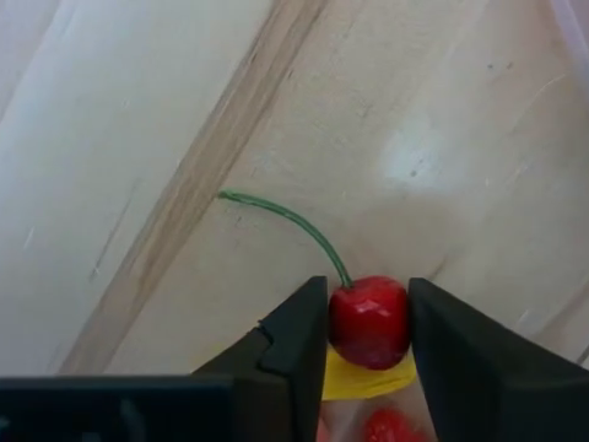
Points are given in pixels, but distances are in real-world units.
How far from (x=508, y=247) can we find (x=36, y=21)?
138mm

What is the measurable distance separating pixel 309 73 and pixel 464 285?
0.239 feet

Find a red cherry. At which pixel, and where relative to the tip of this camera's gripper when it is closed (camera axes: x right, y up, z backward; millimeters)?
(367, 322), offset (-2, -4, 13)

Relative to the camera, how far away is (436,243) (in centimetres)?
10.9

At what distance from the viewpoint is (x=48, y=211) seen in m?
0.116

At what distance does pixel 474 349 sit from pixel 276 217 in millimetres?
62

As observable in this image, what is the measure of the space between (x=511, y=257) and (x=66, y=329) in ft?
0.431

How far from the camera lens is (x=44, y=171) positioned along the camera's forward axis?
11.4cm

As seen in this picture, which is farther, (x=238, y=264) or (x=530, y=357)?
(x=238, y=264)

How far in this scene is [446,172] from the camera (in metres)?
0.105

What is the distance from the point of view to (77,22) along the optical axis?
105 millimetres

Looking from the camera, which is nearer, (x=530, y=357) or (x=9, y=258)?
(x=530, y=357)

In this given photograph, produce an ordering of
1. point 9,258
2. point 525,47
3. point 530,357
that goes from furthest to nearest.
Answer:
point 9,258
point 525,47
point 530,357

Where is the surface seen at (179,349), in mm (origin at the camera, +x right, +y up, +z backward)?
(-34, -38, -120)

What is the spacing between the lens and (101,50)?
0.106 m

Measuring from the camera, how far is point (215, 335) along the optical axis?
119mm

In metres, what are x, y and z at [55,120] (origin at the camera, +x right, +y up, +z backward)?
(-0.063, 0.026, -0.111)

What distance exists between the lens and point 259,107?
10.5 cm
